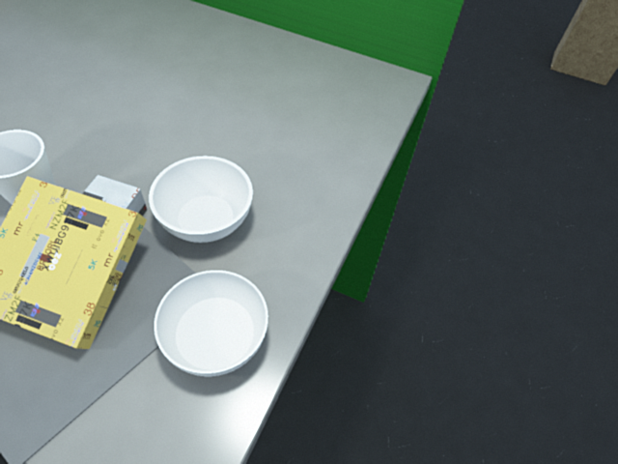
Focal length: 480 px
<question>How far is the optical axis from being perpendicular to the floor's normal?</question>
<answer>54 deg</answer>
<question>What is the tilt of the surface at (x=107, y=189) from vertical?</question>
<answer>90 deg</answer>
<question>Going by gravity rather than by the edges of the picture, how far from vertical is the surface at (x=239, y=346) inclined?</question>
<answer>90 deg</answer>
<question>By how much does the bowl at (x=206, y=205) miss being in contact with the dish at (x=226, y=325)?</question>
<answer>4.6 centimeters</answer>
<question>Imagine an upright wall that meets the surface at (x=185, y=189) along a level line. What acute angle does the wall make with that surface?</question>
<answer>36 deg</answer>
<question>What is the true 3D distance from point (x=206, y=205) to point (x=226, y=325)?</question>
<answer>18.5 centimeters</answer>
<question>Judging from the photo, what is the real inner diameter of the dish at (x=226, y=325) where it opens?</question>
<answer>12.0 centimeters</answer>
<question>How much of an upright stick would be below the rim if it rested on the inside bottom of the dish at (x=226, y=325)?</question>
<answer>3.7 centimeters</answer>
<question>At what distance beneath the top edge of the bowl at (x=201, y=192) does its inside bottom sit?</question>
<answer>5.0 centimeters</answer>
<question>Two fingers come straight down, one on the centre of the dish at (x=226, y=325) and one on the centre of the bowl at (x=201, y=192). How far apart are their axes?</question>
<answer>17.2 centimeters</answer>
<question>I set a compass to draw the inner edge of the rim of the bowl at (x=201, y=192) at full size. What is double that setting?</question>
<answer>12.2 centimeters</answer>
